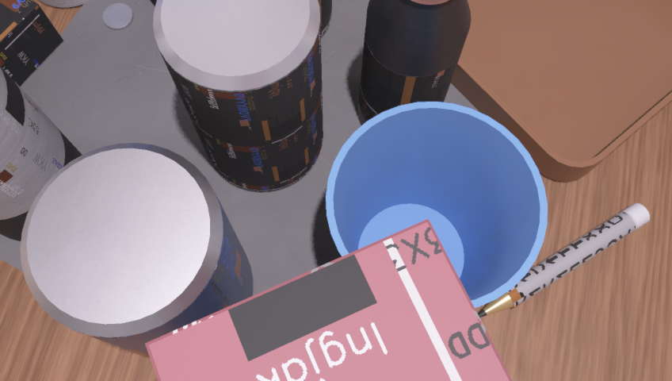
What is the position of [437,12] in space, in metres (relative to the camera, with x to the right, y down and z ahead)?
(0.040, -0.071, 0.261)

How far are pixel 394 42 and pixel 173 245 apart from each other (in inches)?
4.85

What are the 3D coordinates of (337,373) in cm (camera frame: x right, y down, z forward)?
(0.0, 3.8, 13.6)

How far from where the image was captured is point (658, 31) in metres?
0.39

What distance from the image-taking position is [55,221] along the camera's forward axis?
239mm

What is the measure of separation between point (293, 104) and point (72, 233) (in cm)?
10.1

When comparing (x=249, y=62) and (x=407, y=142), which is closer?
(x=249, y=62)

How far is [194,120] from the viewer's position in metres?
0.30

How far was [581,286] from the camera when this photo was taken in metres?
0.35

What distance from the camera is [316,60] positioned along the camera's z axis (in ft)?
0.89

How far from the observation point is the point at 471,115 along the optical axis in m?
0.28

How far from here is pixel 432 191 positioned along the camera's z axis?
33.8cm

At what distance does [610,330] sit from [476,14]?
0.641ft

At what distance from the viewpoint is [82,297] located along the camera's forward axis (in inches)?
9.05

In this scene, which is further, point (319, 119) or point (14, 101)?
point (319, 119)

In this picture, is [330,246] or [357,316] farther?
[330,246]

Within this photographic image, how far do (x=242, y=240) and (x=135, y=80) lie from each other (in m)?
0.12
